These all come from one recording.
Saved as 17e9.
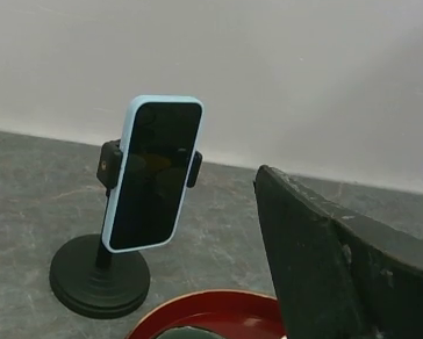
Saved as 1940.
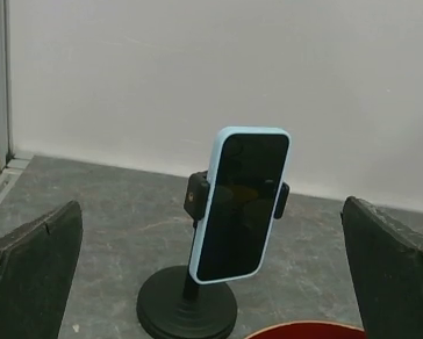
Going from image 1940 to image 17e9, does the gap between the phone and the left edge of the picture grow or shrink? Shrink.
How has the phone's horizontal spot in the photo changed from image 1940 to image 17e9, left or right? Left.
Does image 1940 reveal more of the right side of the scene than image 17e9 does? No.
